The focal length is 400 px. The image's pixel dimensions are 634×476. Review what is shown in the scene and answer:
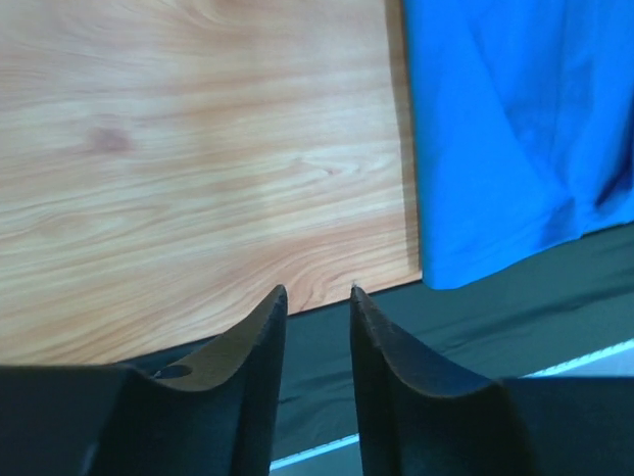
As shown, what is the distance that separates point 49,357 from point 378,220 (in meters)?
0.188

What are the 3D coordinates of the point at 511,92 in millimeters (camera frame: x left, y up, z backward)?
(-99, 74, -200)

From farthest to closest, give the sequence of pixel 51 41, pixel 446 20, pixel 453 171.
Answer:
pixel 453 171 > pixel 446 20 > pixel 51 41

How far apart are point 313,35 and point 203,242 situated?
0.109m

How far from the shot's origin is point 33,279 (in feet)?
0.612

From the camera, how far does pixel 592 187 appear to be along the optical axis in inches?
9.63

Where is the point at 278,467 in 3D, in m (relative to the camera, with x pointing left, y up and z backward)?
(0.028, -0.165, -0.283)

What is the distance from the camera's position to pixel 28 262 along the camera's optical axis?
182 mm

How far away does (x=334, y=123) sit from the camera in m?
0.189

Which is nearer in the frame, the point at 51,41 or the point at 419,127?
the point at 51,41

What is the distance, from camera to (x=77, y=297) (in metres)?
0.196

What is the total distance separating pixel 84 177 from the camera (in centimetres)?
17.2

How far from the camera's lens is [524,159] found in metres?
0.219

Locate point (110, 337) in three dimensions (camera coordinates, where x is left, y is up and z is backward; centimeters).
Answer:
(11.0, -5.3, -21.0)

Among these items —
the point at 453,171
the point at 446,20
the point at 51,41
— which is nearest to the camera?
the point at 51,41

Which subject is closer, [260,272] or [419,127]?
[419,127]

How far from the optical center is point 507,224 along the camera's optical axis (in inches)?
8.82

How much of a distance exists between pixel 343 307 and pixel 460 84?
0.447 feet

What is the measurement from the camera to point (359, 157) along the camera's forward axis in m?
0.200

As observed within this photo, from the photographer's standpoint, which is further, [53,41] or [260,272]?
[260,272]

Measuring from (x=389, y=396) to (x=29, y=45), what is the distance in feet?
0.576

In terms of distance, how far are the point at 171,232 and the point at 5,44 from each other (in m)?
0.093

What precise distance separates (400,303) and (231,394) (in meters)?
0.205
